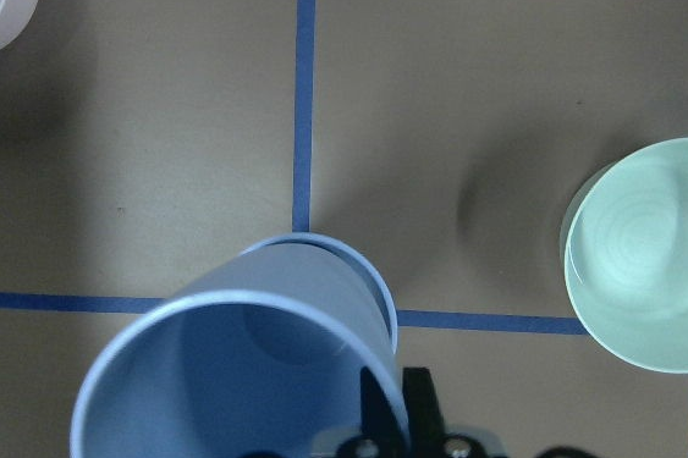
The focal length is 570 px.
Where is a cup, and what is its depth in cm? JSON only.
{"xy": [650, 235], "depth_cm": 32.0}
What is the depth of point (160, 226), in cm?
32.9
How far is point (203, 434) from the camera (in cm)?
18.1
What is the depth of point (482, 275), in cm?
32.6
